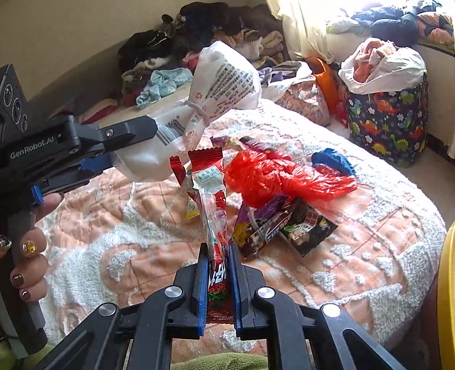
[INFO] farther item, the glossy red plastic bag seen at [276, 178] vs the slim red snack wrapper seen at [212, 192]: the glossy red plastic bag
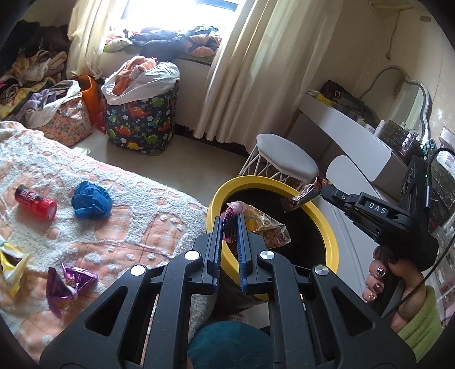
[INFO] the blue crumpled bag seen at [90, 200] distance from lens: 18.5 centimetres
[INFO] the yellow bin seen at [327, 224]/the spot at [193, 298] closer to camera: the spot at [193, 298]
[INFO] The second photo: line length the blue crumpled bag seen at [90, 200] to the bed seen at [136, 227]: 7.7 centimetres
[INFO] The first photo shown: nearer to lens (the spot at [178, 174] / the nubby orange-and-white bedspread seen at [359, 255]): the spot at [178, 174]
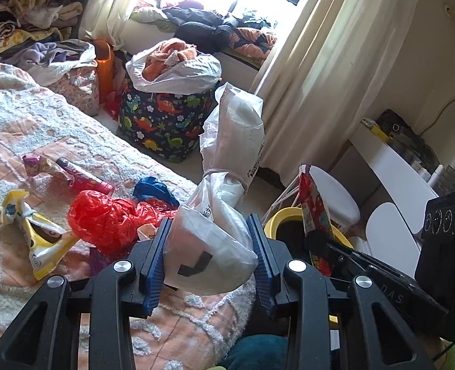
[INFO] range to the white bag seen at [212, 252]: 9.2 centimetres
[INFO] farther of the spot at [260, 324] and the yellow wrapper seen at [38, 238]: the spot at [260, 324]
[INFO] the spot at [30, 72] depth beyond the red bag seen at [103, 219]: 52.0 centimetres
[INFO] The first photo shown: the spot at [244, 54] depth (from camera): 141.7 centimetres
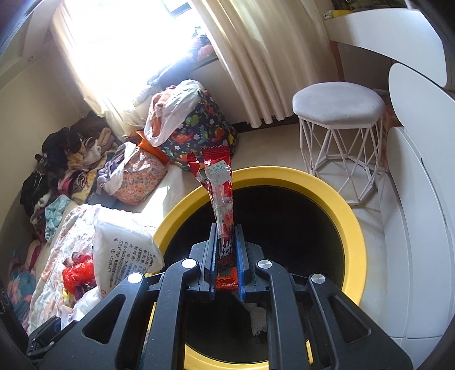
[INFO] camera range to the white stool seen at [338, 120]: 37.8 centimetres
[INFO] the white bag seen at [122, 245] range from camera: 11.8 centimetres
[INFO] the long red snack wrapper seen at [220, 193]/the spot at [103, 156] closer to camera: the long red snack wrapper seen at [220, 193]
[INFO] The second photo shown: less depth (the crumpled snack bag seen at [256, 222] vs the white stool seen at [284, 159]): the crumpled snack bag
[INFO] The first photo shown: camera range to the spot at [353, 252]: 18.2 centimetres
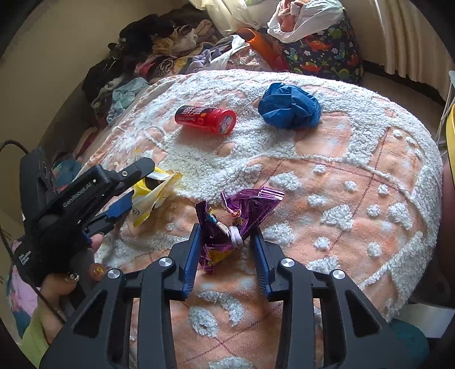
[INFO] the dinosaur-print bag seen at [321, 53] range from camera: 58.9 centimetres
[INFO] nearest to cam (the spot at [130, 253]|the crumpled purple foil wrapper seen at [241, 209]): the crumpled purple foil wrapper seen at [241, 209]
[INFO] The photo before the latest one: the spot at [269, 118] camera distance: 105.6 centimetres
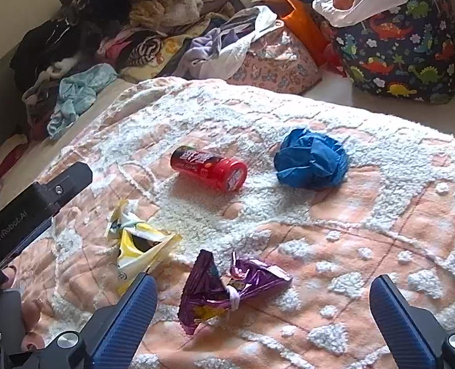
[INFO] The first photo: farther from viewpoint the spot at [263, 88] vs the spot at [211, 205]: the spot at [263, 88]
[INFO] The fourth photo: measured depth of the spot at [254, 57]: 76.7 centimetres
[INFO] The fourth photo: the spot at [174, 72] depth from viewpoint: 102.4 centimetres
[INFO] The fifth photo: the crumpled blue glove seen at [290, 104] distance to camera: 14.1 centimetres
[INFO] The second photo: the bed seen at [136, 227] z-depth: 21.3 centimetres
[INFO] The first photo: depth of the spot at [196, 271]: 8.9 centimetres
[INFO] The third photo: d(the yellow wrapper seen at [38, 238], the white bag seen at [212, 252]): 18.9 centimetres
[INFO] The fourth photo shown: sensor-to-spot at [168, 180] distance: 139.6 centimetres
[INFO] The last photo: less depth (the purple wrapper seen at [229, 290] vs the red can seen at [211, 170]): the purple wrapper
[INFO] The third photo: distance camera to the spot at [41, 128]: 28.1 centimetres
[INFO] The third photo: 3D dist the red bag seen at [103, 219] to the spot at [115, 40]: 159.4 centimetres
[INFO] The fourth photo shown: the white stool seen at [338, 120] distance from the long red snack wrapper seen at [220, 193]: 44.5 centimetres
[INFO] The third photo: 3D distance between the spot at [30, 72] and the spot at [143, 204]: 113.7 centimetres
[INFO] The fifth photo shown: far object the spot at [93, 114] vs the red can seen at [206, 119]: the spot at [93, 114]
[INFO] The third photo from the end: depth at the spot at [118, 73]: 124.9 centimetres
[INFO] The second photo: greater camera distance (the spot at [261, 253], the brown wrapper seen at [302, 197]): the brown wrapper seen at [302, 197]
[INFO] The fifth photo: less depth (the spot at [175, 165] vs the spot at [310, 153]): the spot at [310, 153]
